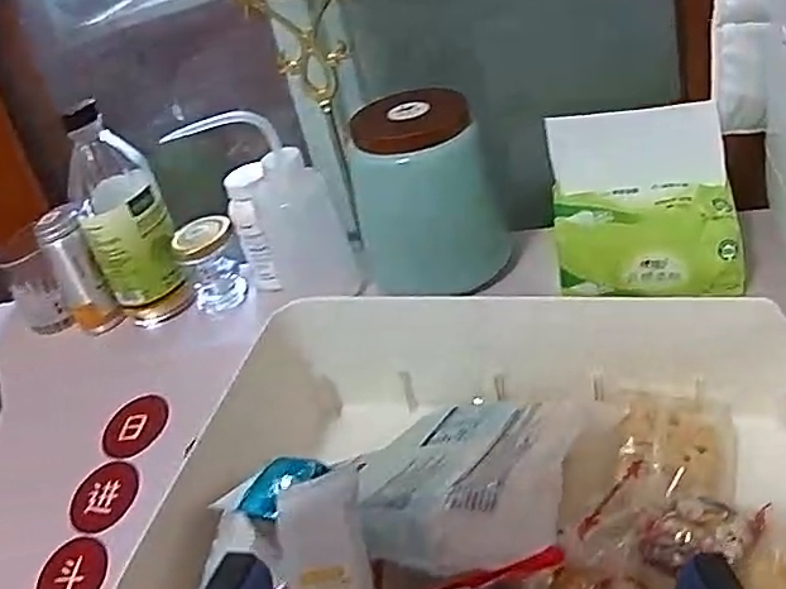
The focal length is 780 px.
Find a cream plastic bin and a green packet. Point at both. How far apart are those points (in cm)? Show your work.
Cream plastic bin: at (340, 374), depth ≈ 49.0 cm
Green packet: at (676, 238), depth ≈ 50.5 cm
Difference in the image plane ≈ 24.0 cm
Depth difference = 50.5 − 49.0 = 1.5 cm
Distance = √(difference in the image plane² + depth difference²) = √(24.0² + 1.5²) = 24.0 cm
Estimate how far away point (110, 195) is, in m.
0.572
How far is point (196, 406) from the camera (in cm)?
54.3
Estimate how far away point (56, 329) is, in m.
0.664
